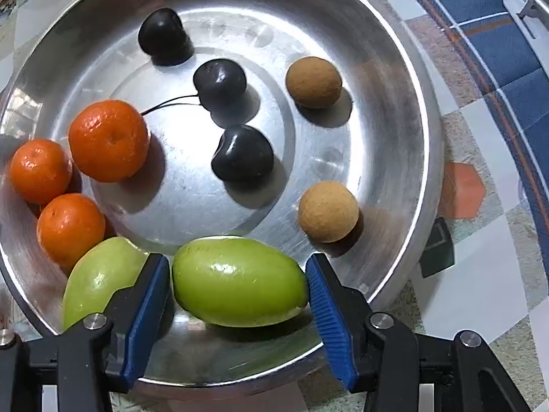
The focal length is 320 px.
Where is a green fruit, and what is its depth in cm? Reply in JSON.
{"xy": [237, 282], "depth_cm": 10.1}
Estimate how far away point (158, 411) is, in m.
0.132
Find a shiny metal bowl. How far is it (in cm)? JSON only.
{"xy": [263, 7], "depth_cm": 16.1}
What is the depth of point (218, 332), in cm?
13.2
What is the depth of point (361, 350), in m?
0.067
